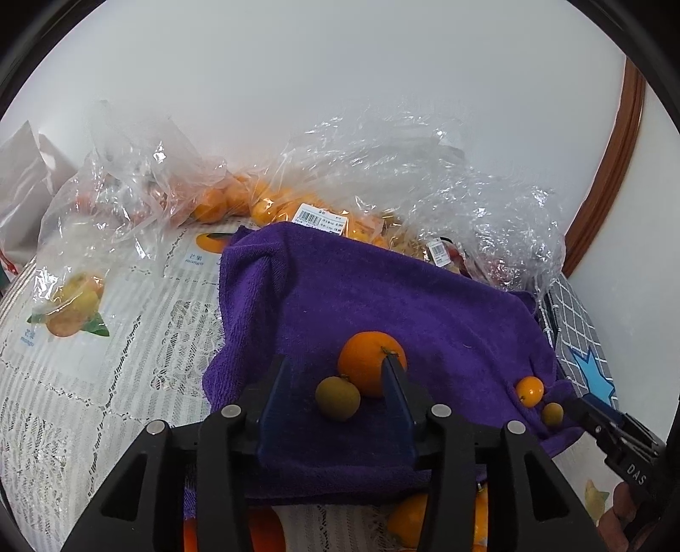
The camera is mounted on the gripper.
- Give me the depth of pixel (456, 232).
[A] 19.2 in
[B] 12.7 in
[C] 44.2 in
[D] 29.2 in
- [B]
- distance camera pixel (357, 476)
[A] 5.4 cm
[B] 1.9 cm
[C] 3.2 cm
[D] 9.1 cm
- [D]
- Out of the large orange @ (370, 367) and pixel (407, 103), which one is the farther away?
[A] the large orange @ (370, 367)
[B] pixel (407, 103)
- [B]
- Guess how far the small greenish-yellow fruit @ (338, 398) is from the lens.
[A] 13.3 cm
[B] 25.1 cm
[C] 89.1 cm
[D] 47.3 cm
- [A]
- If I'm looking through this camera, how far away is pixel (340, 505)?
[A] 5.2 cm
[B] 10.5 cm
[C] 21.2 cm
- [B]
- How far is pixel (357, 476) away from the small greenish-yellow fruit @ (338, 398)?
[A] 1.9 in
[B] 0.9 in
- [A]
